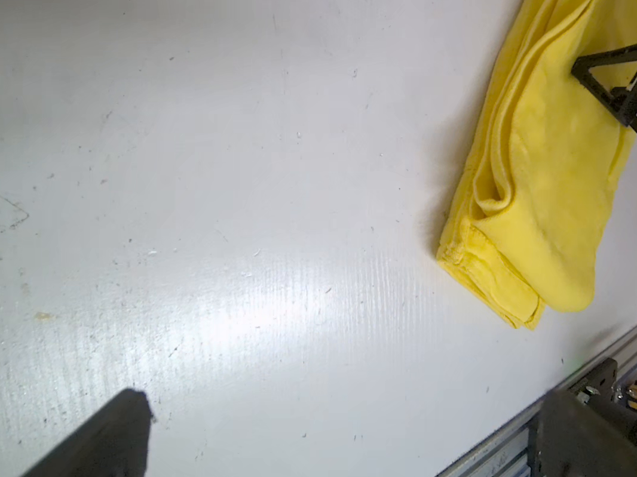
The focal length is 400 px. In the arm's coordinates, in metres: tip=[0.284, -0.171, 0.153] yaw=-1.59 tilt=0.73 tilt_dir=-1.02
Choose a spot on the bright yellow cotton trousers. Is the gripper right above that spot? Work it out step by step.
Bright yellow cotton trousers: at (533, 199)
Where the gripper would land: (185, 268)
Offset right in the picture ≈ 0.271 m
Offset up in the picture ≈ 0.013 m
Picture right, in the arm's axes = (cos(yaw), sin(yaw)) = (cos(-1.59), sin(-1.59)) = (-0.019, -1.000)
Picture up, in the arm's axes = (-sin(yaw), cos(yaw)) = (1.000, -0.019)
Move = offset right × picture right + offset up × picture up = 0.271 × (-0.019, -1.000) + 0.013 × (1.000, -0.019) = (0.008, -0.271) m
Goal = tip + move = (0.284, -0.171) + (0.008, -0.271) = (0.292, -0.442) m
Distance to move = √(0.008² + (-0.271)²) = 0.271 m
Lined up (within 0.02 m)? 0.271 ≥ 0.02, so no
